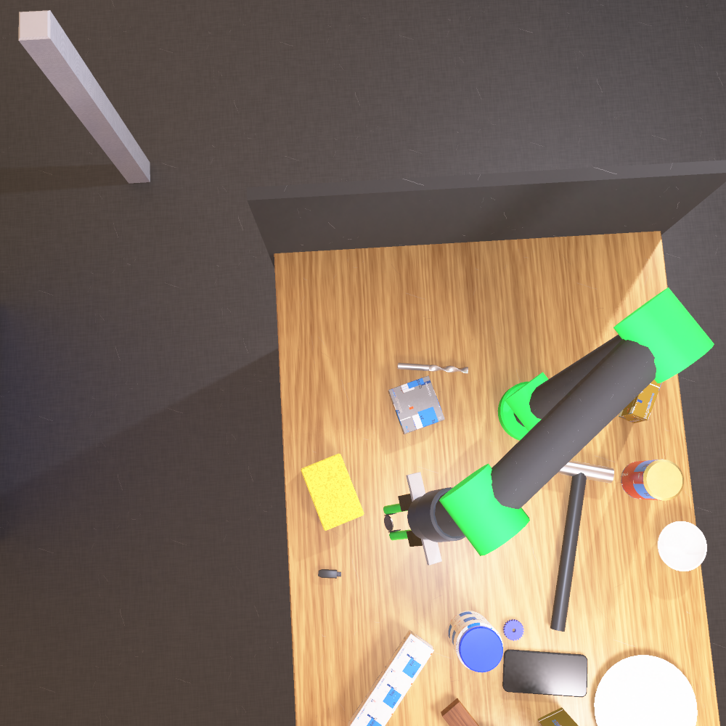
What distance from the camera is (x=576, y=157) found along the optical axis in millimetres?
2482

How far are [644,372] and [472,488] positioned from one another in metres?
0.247

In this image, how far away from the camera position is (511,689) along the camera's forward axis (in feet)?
4.470

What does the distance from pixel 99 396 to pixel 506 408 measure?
55.29 inches

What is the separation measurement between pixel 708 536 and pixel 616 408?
156.8cm

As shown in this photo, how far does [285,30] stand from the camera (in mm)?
2542

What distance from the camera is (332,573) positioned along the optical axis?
1389mm

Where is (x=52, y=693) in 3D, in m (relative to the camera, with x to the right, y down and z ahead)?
(-0.861, 0.918, 2.246)

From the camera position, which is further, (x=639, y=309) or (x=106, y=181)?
(x=106, y=181)

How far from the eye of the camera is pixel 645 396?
1.372 meters

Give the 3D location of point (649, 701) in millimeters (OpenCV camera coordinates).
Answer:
(483, 571, 1364)

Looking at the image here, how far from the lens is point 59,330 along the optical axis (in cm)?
239.8

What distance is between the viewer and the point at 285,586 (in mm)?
2290

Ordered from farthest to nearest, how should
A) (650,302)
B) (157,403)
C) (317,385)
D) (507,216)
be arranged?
(157,403) > (317,385) > (507,216) > (650,302)

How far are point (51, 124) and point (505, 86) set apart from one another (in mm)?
1408

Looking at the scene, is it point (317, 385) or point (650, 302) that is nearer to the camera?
point (650, 302)

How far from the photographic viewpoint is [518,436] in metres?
1.401
